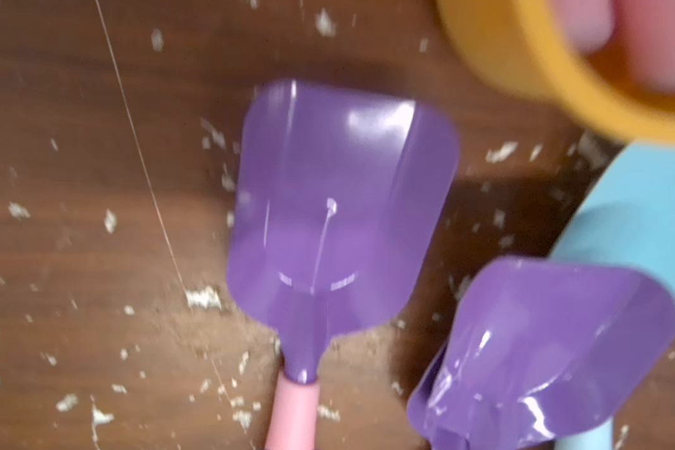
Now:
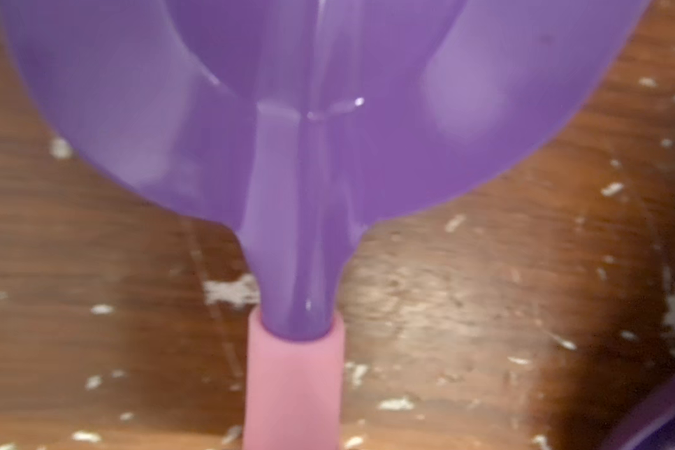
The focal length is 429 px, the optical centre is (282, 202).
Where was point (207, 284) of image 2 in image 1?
[187, 294]
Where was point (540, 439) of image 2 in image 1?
[395, 385]
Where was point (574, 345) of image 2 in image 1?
[404, 324]
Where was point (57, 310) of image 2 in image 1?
[104, 311]
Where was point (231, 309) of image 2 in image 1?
[201, 308]
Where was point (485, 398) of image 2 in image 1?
[355, 358]
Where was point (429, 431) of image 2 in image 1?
[324, 381]
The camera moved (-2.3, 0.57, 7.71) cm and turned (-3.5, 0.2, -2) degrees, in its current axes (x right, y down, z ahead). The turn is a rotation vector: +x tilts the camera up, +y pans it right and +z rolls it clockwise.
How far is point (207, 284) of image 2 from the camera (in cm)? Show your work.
Match in image 1: (187, 294)
Lens distortion: small
Corrected for the turn = (187, 294) rotated by (3.5, -0.2, 2) degrees = (184, 264)
Shift in x = 184 - 207 = -23 px
Pixels from centre = 184 - 282 = -98 px
Depth = (focal length × move right - pixels from centre × move ahead) / shift = (429 × (-2.3) - (-98) × 7.71) / (-23) = (-986.7 - (-755.58)) / (-23) = -231.12 / (-23) = 10.0 cm
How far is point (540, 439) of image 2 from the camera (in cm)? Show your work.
Match in image 1: (395, 385)
Lens distortion: small, but non-square pixels can throw off triangulation
Depth by eye ≈ 11.5 cm
